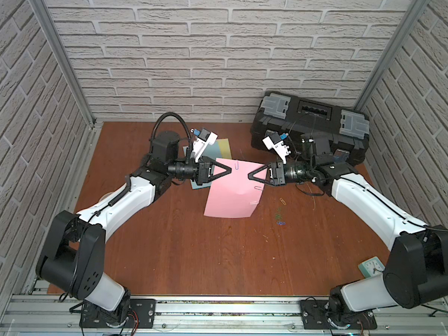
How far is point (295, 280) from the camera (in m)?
0.82
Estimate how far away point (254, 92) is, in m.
1.16
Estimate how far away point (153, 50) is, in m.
1.01
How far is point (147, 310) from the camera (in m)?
0.76
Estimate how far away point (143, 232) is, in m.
0.91
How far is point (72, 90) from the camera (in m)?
1.10
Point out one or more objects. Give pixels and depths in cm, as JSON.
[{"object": "aluminium front rail frame", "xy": [273, 315], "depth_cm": 76.8}]
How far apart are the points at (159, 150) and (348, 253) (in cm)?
68.8
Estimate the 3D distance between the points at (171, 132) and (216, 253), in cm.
43.0
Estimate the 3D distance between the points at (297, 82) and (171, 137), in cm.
68.5
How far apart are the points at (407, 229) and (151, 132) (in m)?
0.54
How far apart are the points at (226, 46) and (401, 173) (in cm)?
76.0
